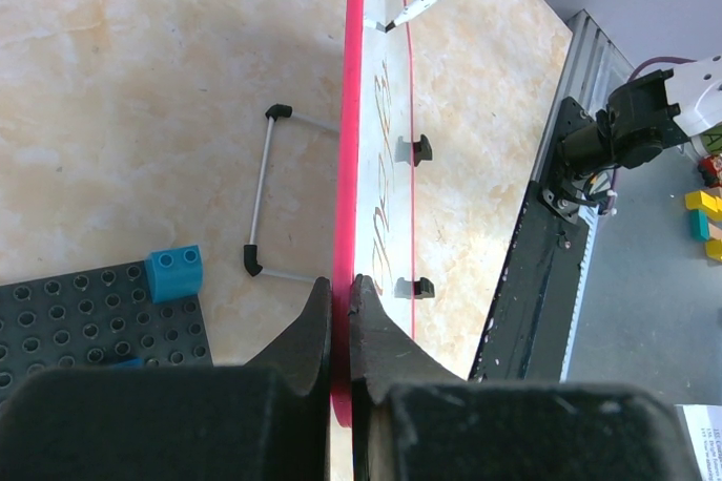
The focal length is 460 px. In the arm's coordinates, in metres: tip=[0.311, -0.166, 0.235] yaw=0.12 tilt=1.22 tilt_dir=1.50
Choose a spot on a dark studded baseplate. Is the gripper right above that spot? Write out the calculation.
Dark studded baseplate: at (79, 318)
Spot straight below the gripper: (208, 335)
Error right in the picture ~ -0.086 m
Error up in the picture ~ 0.006 m
Picture right, in the arm's axes = (cos(yaw), sin(yaw)) = (cos(0.12), sin(0.12)) = (0.993, 0.120)
Picture up, in the arm's axes = (-sin(yaw), cos(yaw)) = (-0.120, 0.993)
Move = error right * picture right + error up * picture up = -0.086 * (0.993, 0.120) + 0.006 * (-0.120, 0.993) = (-0.086, -0.004) m
Goal = tip + move = (0.311, -0.166) + (-0.086, -0.004) = (0.225, -0.170) m
Length of the move = sqrt((-0.086)**2 + (-0.004)**2) = 0.086 m
Lined up (within 0.02 m)? 0.086 >= 0.02, so no
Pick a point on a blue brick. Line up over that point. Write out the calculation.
Blue brick: at (174, 270)
Spot straight below the gripper: (208, 335)
Error right in the picture ~ -0.034 m
Error up in the picture ~ 0.037 m
Picture right, in the arm's axes = (cos(yaw), sin(yaw)) = (cos(0.12), sin(0.12)) = (0.993, 0.120)
Picture up, in the arm's axes = (-sin(yaw), cos(yaw)) = (-0.120, 0.993)
Move = error right * picture right + error up * picture up = -0.034 * (0.993, 0.120) + 0.037 * (-0.120, 0.993) = (-0.038, 0.033) m
Goal = tip + move = (0.311, -0.166) + (-0.038, 0.033) = (0.273, -0.133) m
Length of the move = sqrt((-0.038)**2 + 0.033**2) = 0.050 m
Lined up to begin with (within 0.02 m)? 0.050 >= 0.02, so no
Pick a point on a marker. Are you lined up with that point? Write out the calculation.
Marker: at (428, 0)
Spot straight below the gripper: (208, 335)
Error right in the picture ~ 0.067 m
Error up in the picture ~ 0.173 m
Picture right, in the arm's axes = (cos(yaw), sin(yaw)) = (cos(0.12), sin(0.12)) = (0.993, 0.120)
Picture up, in the arm's axes = (-sin(yaw), cos(yaw)) = (-0.120, 0.993)
Move = error right * picture right + error up * picture up = 0.067 * (0.993, 0.120) + 0.173 * (-0.120, 0.993) = (0.046, 0.180) m
Goal = tip + move = (0.311, -0.166) + (0.046, 0.180) = (0.357, 0.014) m
Length of the move = sqrt(0.046**2 + 0.180**2) = 0.186 m
Lined up (within 0.02 m)? 0.186 >= 0.02, so no
